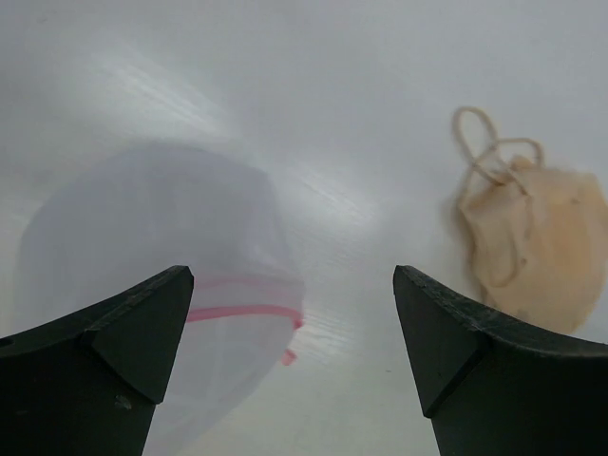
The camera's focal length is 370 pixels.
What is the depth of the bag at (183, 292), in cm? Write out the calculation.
True size ≈ 20.0 cm
Opposite edges: (71, 184), (266, 373)
Size in pixels = √((266 - 71)² + (373 - 184)²) = 272 px
Depth = focal length · true size / size in pixels = 370 · 20.0 / 272 = 27.2 cm
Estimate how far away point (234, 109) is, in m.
0.255
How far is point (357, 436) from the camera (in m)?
0.349
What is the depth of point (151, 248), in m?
0.259
